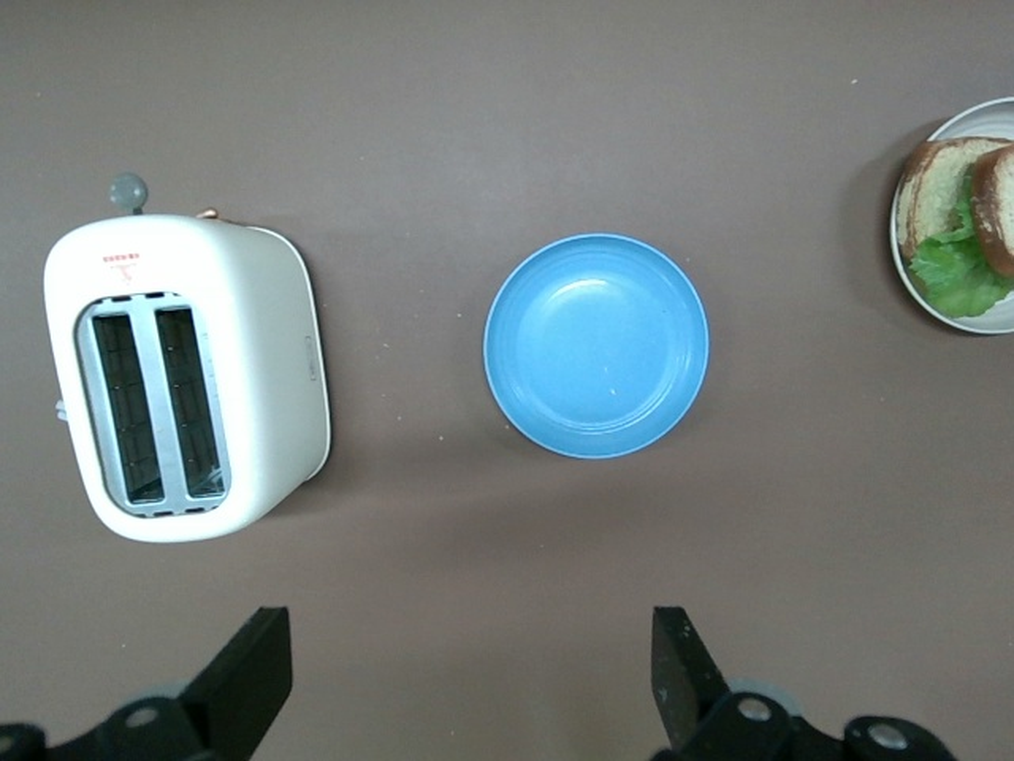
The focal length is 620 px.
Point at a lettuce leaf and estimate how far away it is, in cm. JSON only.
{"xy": [962, 284], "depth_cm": 52.7}
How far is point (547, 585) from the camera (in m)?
0.600
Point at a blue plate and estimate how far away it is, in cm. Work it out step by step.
Position in the image: (596, 328)
Edges: (485, 345), (707, 345)
Size in pixels = 707 - 485 = 222 px
Real size: about 19.7 cm
Depth = focal length * real size / size in pixels = 620 * 19.7 / 222 = 55.0 cm
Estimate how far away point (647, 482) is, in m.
0.585
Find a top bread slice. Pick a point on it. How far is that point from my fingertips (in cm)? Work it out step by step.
Where the fingertips would meet: pixel (473, 619), depth: about 16.4 cm
Top bread slice: pixel (938, 165), depth: about 50.7 cm
Forward = object depth - fingertip depth = 50.7 - 16.4 = 34.3 cm
Right of the fingertips: about 36.6 cm
Down from the fingertips: about -24.7 cm
Distance = sqrt(forward^2 + right^2 + down^2) = sqrt(34.3^2 + 36.6^2 + (-24.7)^2) = 55.9 cm
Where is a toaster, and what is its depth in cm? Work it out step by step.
Position in the image: (184, 333)
Edges: (167, 215), (213, 537)
Size in pixels = sqrt((213 - 167)^2 + (537 - 215)^2) = 325 px
Real size: about 21.6 cm
Depth = focal length * real size / size in pixels = 620 * 21.6 / 325 = 41.2 cm
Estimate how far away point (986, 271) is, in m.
0.522
